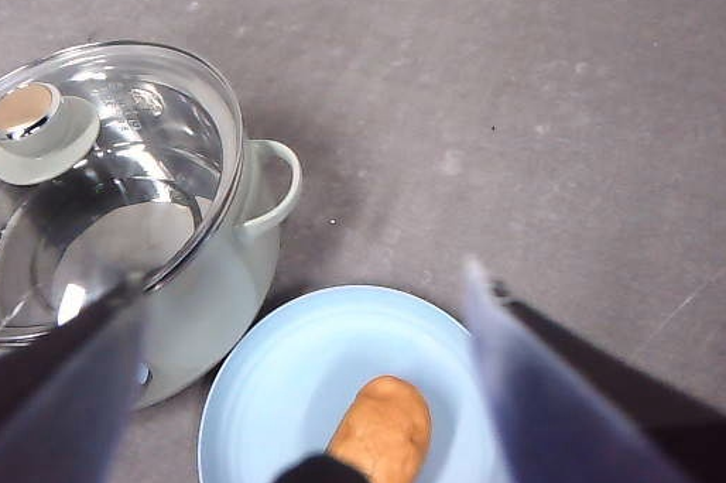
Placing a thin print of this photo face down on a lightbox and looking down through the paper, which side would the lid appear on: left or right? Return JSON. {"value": "right"}
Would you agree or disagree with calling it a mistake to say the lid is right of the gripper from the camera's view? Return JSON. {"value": "agree"}
